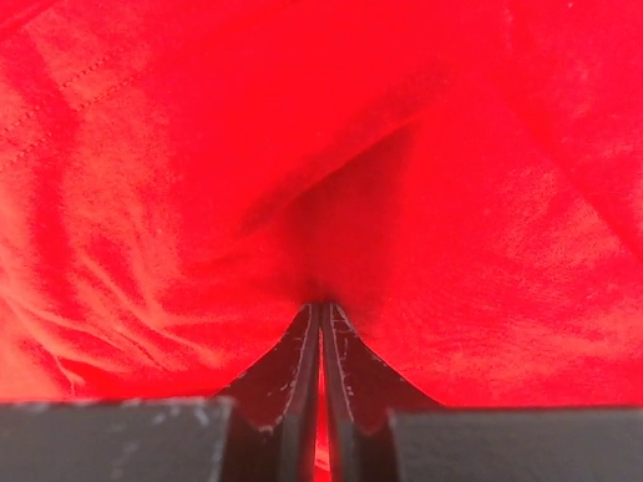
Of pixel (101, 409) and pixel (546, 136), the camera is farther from pixel (546, 136).
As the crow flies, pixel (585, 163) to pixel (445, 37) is 1.8 inches.
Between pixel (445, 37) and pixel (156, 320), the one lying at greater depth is pixel (156, 320).
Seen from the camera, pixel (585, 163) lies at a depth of 4.6 inches.
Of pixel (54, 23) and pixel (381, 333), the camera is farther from pixel (381, 333).
